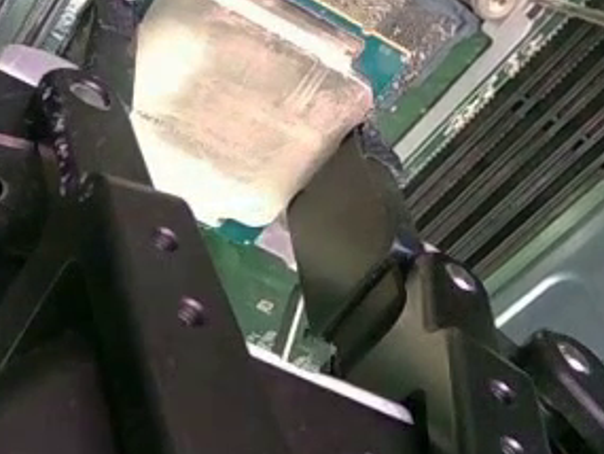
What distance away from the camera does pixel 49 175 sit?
0.100m

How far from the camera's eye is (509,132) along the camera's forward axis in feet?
0.704

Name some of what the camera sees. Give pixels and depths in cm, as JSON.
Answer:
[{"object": "cpu", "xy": [246, 66], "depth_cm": 14.1}]

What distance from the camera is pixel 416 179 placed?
0.724 feet

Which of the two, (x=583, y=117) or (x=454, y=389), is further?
(x=583, y=117)

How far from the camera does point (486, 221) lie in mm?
231

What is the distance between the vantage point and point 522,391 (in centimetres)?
10.4

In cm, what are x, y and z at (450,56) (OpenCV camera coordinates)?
(3.4, -4.0, 19.9)

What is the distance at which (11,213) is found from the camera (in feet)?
0.338

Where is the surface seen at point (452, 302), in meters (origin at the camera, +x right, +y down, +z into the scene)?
(0.020, 0.010, 0.120)

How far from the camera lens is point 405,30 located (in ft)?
0.627

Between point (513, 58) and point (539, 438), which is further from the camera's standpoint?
point (513, 58)

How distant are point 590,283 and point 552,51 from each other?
0.210ft

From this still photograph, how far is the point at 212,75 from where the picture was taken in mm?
141

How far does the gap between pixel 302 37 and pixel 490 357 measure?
6.1 centimetres

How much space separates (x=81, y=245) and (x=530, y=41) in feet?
0.470

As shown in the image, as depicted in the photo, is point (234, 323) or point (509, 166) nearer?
point (234, 323)

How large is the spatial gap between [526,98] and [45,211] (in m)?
0.134
